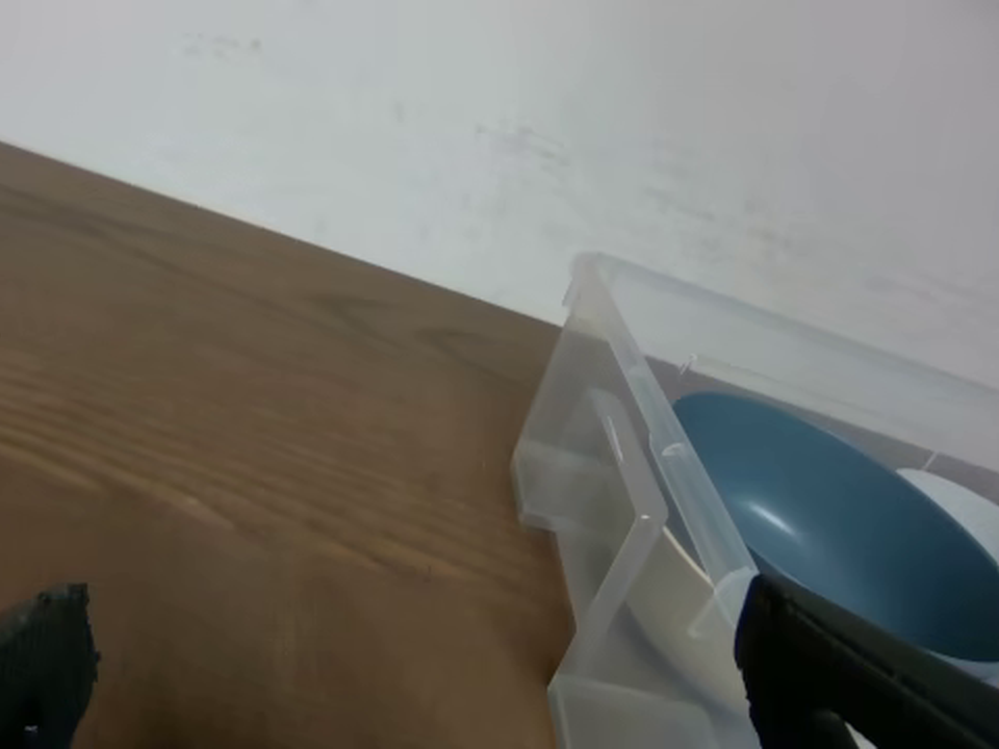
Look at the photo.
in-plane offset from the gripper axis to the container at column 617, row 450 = right by 87 mm, then down by 75 mm
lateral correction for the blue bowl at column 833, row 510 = right
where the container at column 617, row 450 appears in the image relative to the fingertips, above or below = above
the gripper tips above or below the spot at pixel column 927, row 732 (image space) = above
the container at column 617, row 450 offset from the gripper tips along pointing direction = 163 mm
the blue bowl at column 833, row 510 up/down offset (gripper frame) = down by 156 mm
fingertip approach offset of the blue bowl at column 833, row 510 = 227 mm
